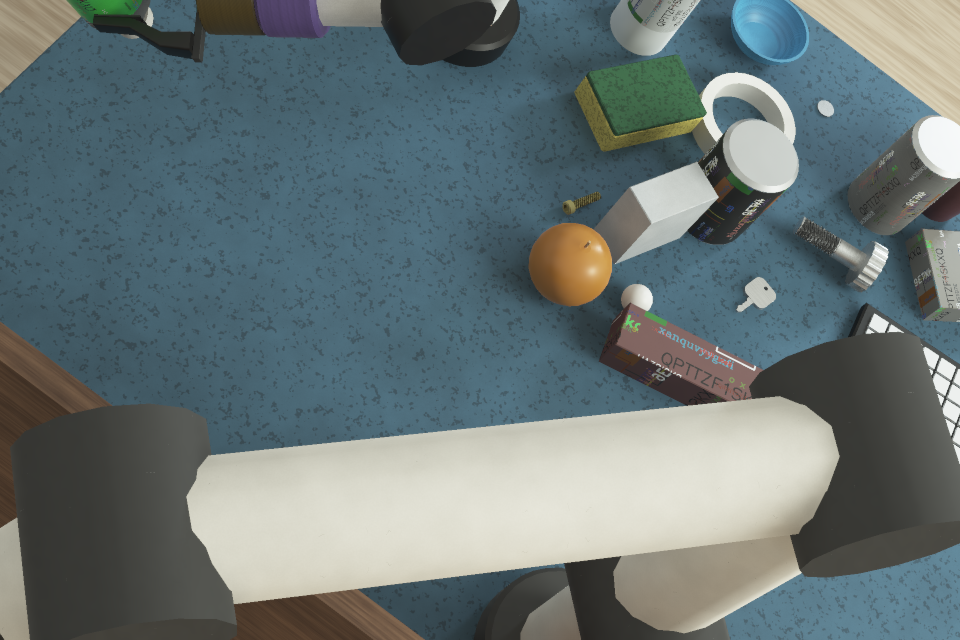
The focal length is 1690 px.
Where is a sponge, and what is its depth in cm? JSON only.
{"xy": [640, 102], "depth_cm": 154.7}
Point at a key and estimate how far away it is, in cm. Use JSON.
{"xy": [757, 295], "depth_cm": 154.0}
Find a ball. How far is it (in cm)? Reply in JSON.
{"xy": [637, 296], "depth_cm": 146.7}
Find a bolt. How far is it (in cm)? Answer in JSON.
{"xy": [580, 202], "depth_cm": 150.9}
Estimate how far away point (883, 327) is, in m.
1.556
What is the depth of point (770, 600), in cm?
141.6
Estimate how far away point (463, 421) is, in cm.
138.9
